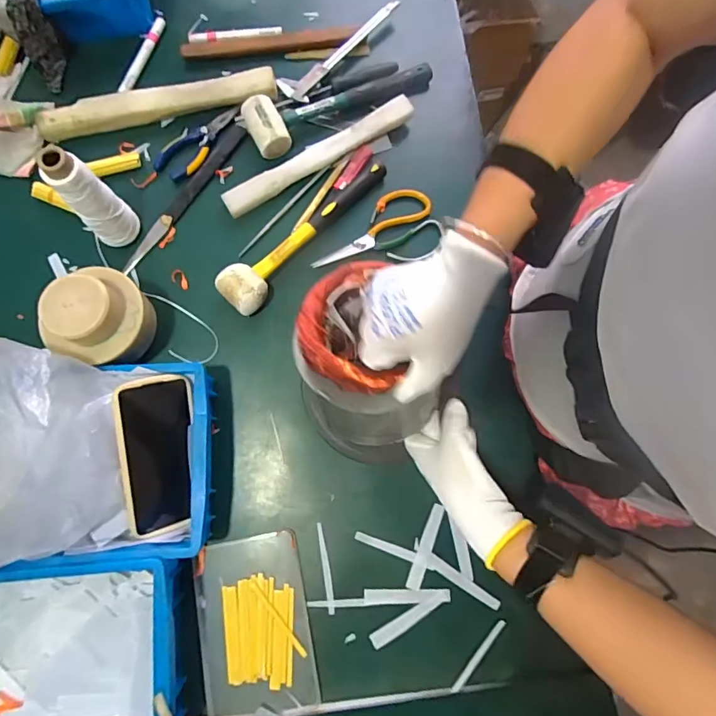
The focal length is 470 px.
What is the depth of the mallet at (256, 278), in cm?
61.6
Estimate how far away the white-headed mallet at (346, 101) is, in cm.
66.8
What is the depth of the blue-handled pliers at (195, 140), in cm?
66.9
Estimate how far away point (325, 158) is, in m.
0.645
